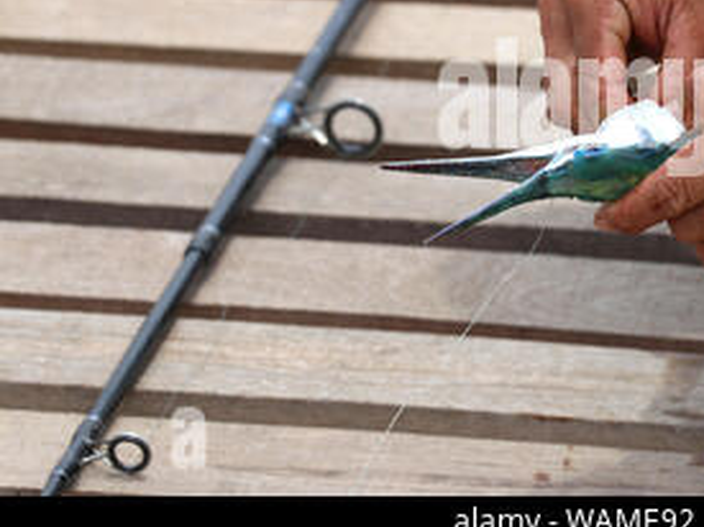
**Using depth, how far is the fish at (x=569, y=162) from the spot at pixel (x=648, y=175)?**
approximately 0.04 m

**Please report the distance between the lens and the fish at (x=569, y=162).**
approximately 1.06 m

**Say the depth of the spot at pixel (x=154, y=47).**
approximately 1.61 m

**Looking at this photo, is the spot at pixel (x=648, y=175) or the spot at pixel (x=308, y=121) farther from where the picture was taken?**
the spot at pixel (x=308, y=121)

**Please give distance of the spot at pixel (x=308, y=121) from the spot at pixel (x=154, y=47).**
approximately 0.14 m

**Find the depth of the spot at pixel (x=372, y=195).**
approximately 1.49 m

